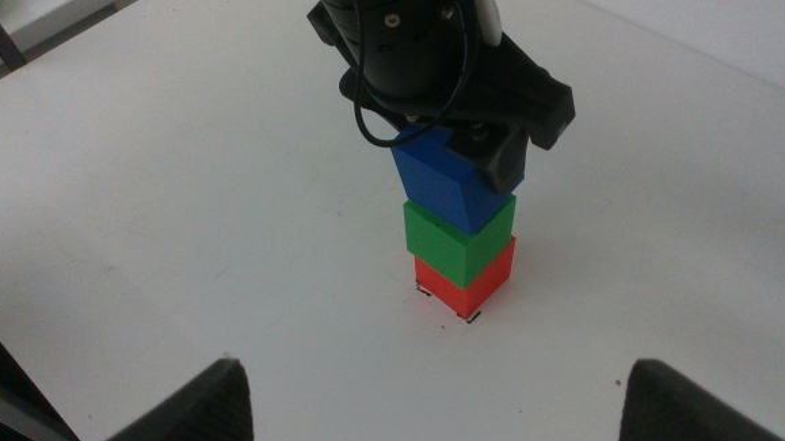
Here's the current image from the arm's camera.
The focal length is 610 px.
Lining my fingers up with the green cube at pixel x=460, y=235 takes a sideways move of 3 centimetres right.
For the fingertips to be even with the blue cube at pixel x=446, y=183, the arm must advance 21 centimetres.
From the hand's current position, the blue cube at pixel x=446, y=183 is to the right.
Measured along the approach axis, the fingertips are short of the green cube at pixel x=460, y=235 by 25 centimetres.
